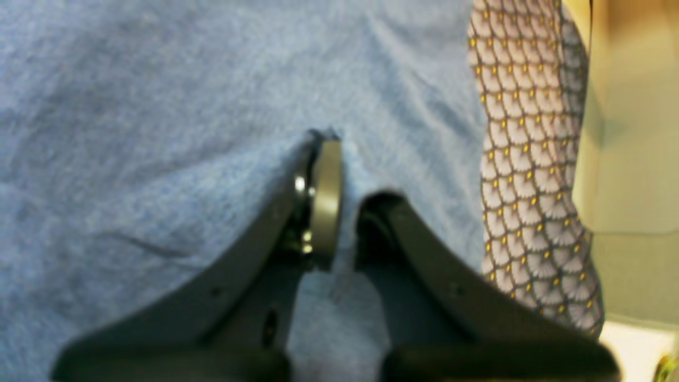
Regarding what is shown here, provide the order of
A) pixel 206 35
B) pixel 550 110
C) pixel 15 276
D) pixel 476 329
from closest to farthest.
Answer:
pixel 476 329, pixel 15 276, pixel 206 35, pixel 550 110

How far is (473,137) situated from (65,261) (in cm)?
27.9

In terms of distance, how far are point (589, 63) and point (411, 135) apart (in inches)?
12.21

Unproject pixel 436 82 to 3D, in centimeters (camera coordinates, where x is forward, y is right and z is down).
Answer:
(23.1, 7.7, -8.7)

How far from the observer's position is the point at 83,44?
0.129 metres

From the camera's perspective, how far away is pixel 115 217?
0.136m

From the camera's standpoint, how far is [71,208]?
12.9 cm

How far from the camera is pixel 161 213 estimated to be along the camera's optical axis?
0.143 meters

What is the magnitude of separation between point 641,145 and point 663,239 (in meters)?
0.112

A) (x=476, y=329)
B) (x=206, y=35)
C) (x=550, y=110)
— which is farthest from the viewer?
(x=550, y=110)

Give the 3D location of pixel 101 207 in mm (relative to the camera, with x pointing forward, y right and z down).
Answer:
(134, -111, 8)

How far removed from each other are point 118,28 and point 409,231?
0.533 feet

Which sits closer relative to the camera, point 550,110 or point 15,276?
point 15,276

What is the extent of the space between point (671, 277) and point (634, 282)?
0.031 m

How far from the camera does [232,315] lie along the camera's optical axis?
5.5cm

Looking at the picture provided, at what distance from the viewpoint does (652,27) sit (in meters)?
0.353

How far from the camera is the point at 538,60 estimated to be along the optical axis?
0.998 ft

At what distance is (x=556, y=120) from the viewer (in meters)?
0.310

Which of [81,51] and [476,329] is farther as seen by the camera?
[81,51]

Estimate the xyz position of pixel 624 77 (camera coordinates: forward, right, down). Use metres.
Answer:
(0.365, 0.363, -0.145)

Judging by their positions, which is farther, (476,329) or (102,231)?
(102,231)

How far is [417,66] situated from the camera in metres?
0.223

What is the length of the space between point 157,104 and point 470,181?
231mm
